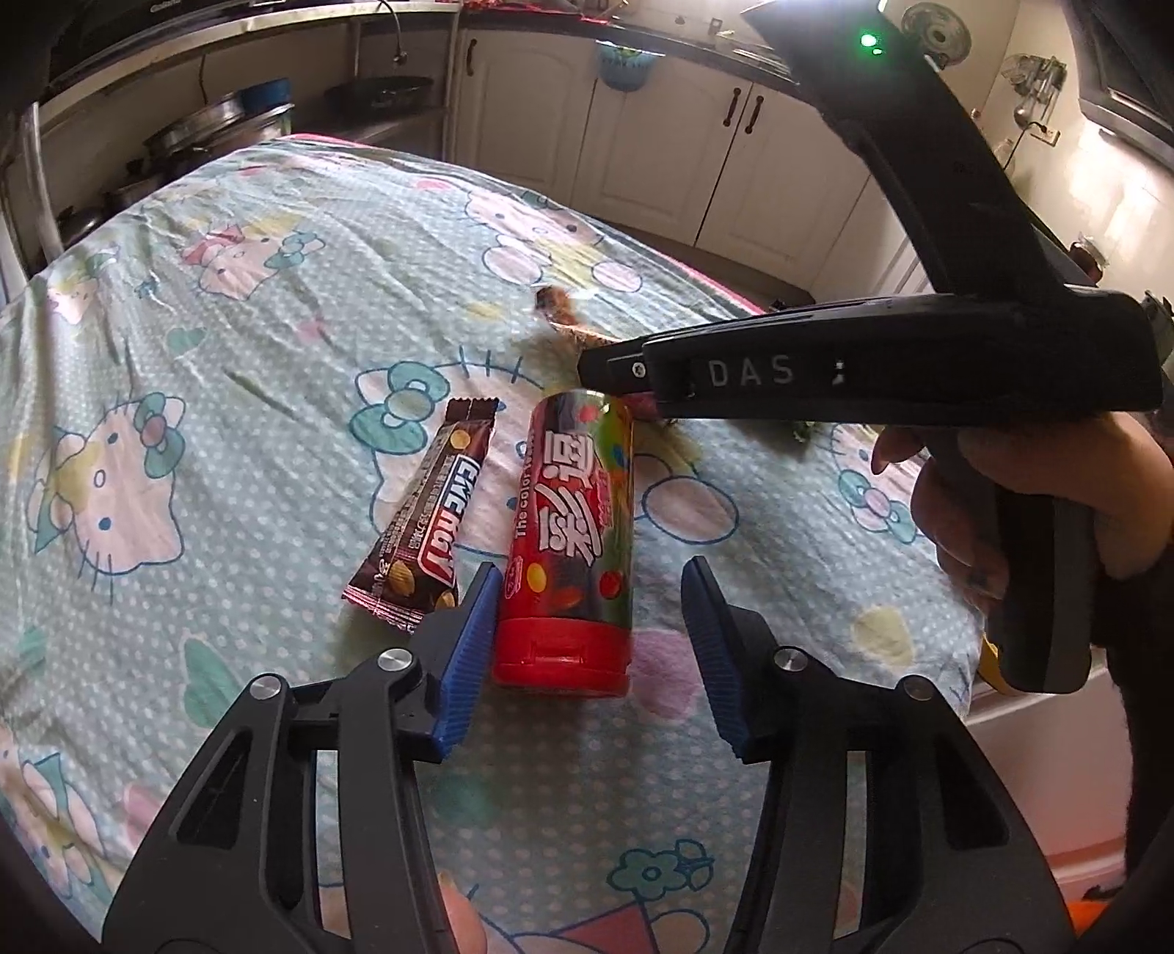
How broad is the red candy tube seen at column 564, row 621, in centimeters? 3.1 centimetres
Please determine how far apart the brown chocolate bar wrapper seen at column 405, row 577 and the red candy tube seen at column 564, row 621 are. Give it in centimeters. 4.6 centimetres
